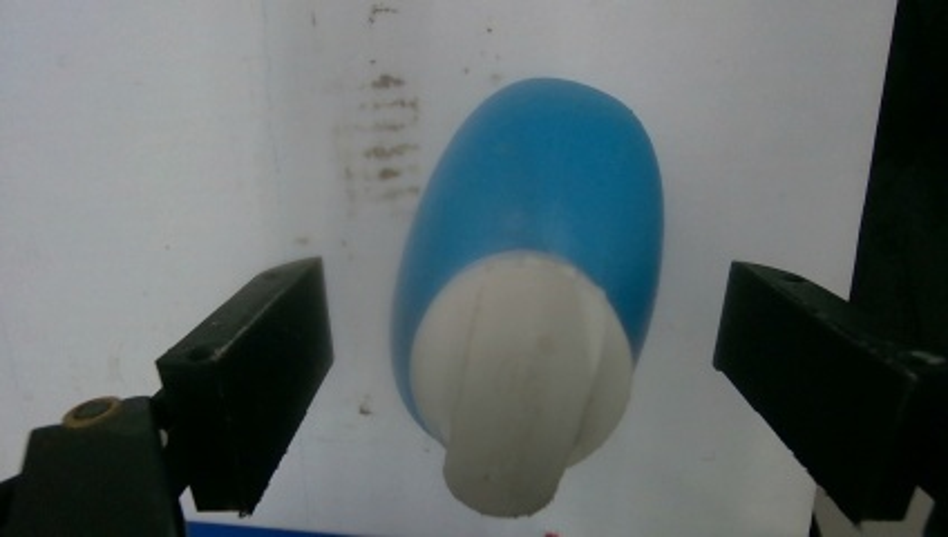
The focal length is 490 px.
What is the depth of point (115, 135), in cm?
25.9
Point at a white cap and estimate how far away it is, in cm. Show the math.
Location: (522, 352)
Opposite edges: (447, 450), (593, 286)
Size in the image = √((593 - 447)² + (450 - 286)²) = 220 px
True size ≈ 3.0 cm
Depth = focal length · true size / size in the image = 490 · 3.0 / 220 = 6.7 cm
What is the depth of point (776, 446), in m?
0.264
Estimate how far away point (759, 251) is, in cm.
24.5
